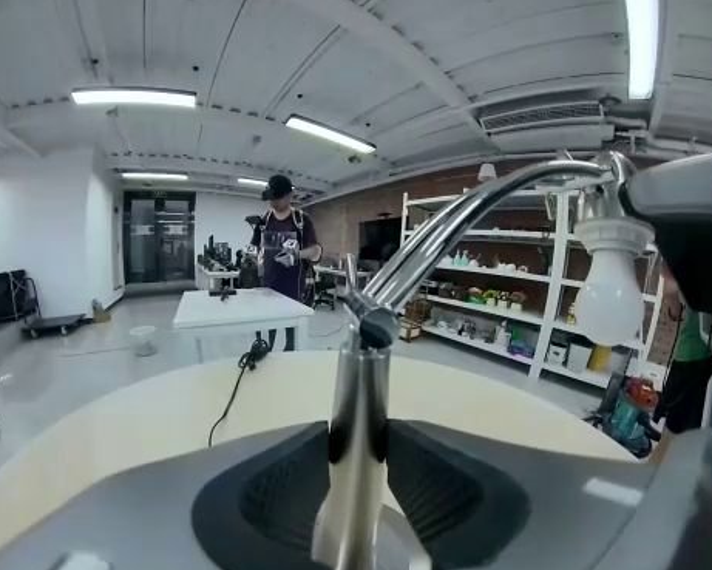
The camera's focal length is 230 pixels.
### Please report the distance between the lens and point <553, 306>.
Measured from the camera, point <553, 306> is 6.1 ft away.

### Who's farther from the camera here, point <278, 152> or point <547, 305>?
For point <278, 152> versus point <547, 305>, the deeper object is point <278, 152>.

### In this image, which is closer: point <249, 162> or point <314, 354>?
Between point <314, 354> and point <249, 162>, the nearer to the camera turns out to be point <314, 354>.

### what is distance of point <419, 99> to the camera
The distance from the camera to point <419, 99> comes out to 7.7 ft.

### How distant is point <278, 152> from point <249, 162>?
The 3D distance between point <249, 162> and point <278, 152> comes to 3.1 ft.

